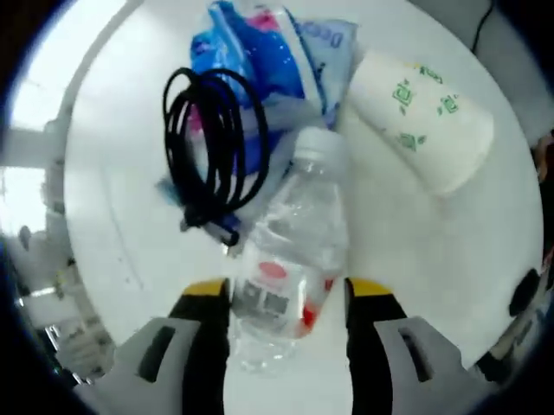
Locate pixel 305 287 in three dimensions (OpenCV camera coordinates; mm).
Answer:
(9, 39, 78)

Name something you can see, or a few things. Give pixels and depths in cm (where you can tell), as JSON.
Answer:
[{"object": "table", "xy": [415, 259], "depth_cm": 11.4}, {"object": "cable", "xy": [215, 148]}]

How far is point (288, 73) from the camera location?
112 millimetres

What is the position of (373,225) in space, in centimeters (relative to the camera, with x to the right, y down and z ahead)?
(6.4, 1.6, 12.1)

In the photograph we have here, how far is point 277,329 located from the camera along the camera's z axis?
7.7 cm

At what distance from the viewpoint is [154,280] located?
171 mm

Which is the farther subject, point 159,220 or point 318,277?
point 159,220

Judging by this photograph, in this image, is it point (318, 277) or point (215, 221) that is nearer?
point (318, 277)

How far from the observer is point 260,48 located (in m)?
0.109

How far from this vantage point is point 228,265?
147mm

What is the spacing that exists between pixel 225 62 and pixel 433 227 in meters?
0.197

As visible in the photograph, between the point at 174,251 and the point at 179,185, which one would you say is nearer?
the point at 179,185

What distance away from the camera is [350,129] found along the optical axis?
0.404 ft

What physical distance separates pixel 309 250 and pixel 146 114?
25.6 cm

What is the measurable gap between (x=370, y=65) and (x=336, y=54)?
6.3cm

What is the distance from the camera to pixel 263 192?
0.124m

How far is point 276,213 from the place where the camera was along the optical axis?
94 millimetres

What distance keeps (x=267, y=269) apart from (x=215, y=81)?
110 millimetres
